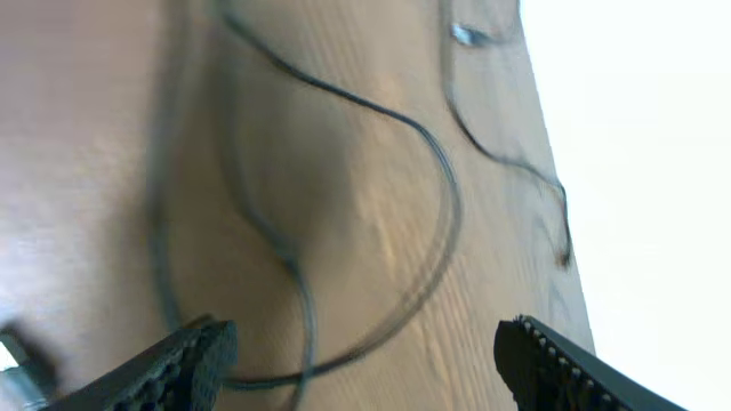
In terms of depth, which comes first from the camera: point (251, 338) or point (585, 199)? Answer in a sentence.
Answer:
Point (251, 338) is nearer the lens.
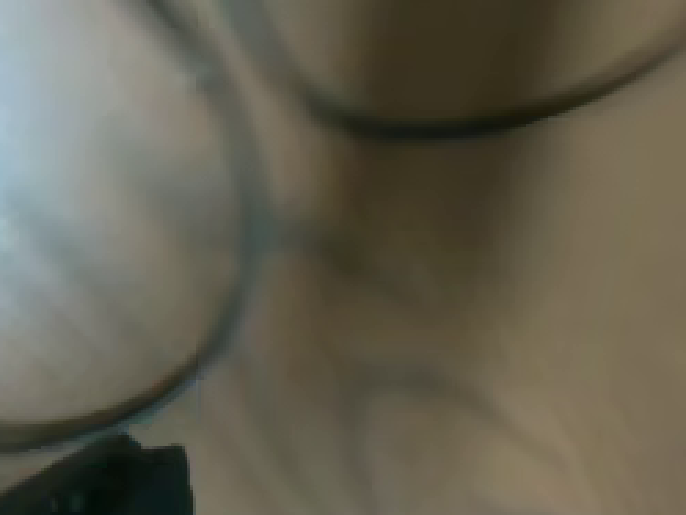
In terms of depth, which comes first from the camera: point (626, 177) or point (252, 89)? Answer in a sentence.
Answer:
Point (252, 89) is nearer the lens.
